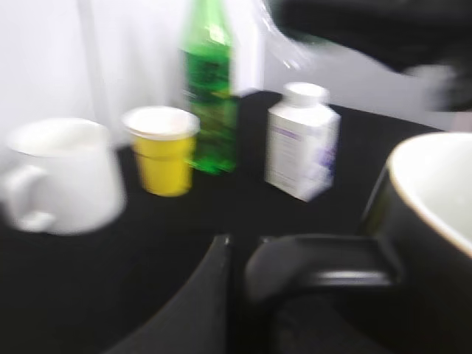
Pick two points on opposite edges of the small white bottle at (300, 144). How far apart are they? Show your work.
True span ≈ 12.6 cm
Edge pixels: (295, 196), (307, 84)
Apparent span = sqrt((307 - 295)^2 + (196 - 84)^2) = 113 px
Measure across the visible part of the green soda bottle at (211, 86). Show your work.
True span ≈ 4.9 cm
Edge pixels: (187, 88), (229, 85)
Apparent span = sqrt((229 - 187)^2 + (88 - 85)^2) = 42 px
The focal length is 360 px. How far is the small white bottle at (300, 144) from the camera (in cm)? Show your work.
Distance = focal length * true span / apparent span = 360 * 12.6 / 113 = 40.1 cm
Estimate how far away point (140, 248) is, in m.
0.34
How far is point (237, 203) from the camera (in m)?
0.41
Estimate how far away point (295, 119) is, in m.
0.38
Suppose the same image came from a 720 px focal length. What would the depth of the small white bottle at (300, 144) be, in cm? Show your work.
Distance = focal length * true span / apparent span = 720 * 12.6 / 113 = 80.3 cm
